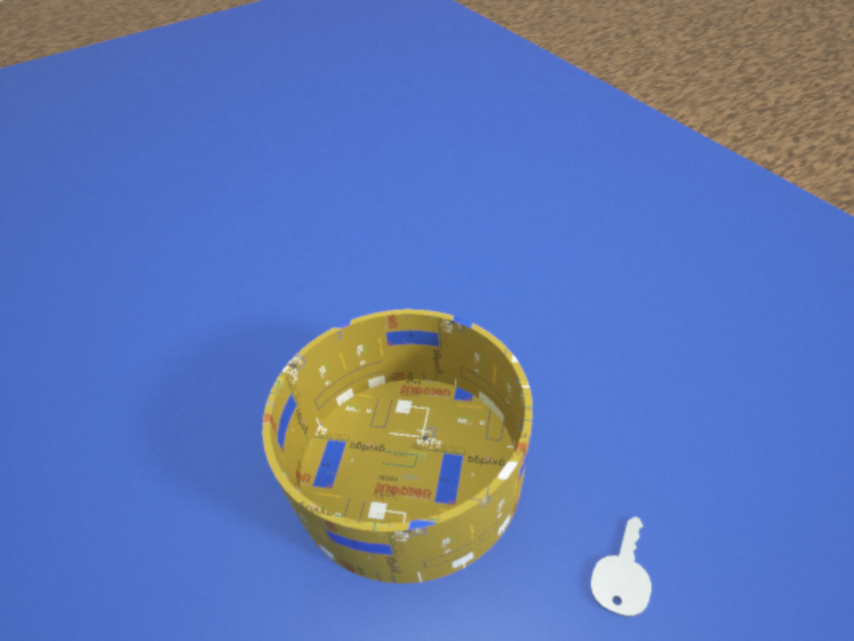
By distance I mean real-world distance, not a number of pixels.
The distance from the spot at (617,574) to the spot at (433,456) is 10 centimeters.
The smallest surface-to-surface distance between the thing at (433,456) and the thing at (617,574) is 4 centimeters.
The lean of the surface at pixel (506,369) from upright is 3°.
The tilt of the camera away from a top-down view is 45°.
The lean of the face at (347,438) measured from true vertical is 90°.
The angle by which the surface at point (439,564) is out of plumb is 3°.
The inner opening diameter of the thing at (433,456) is 11 centimeters.
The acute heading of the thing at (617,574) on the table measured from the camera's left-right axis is 66°.
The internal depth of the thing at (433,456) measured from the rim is 5 centimeters.
